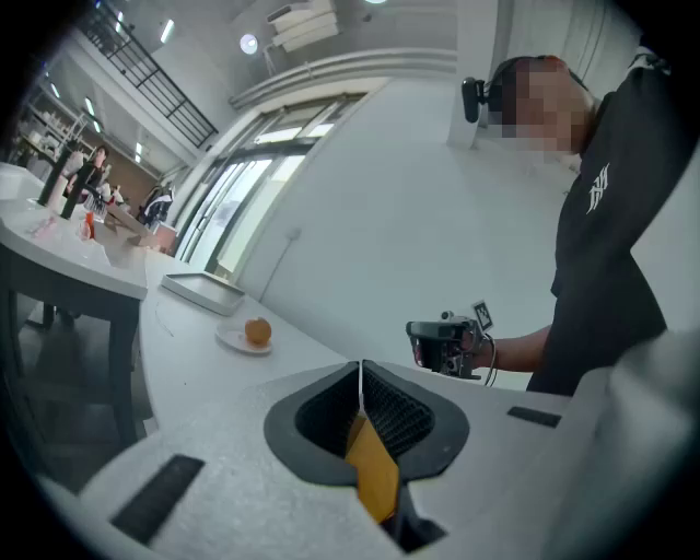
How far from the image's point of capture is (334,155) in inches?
48.10

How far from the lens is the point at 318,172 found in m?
1.198

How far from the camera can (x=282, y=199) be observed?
3.910ft

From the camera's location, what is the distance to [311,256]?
0.982 m

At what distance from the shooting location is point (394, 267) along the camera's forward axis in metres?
0.848

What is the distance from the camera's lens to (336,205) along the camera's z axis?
1.049 m

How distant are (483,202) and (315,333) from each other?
128.2cm

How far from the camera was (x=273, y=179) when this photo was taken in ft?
6.067

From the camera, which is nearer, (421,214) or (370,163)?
(421,214)

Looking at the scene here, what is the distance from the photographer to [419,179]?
0.967 m

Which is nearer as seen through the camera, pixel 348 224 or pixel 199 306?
pixel 199 306

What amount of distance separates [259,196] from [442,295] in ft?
7.391

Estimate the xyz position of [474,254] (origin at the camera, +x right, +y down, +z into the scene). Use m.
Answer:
(0.652, -0.136, 0.768)

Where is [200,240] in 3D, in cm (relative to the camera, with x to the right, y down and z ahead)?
(-217.8, -56.5, 184.0)

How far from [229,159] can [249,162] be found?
0.863m

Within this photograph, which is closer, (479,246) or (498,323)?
(498,323)

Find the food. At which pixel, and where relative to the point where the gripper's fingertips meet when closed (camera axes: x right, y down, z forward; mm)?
(257, 331), offset (-254, 83, 272)

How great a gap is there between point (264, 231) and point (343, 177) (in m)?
0.723
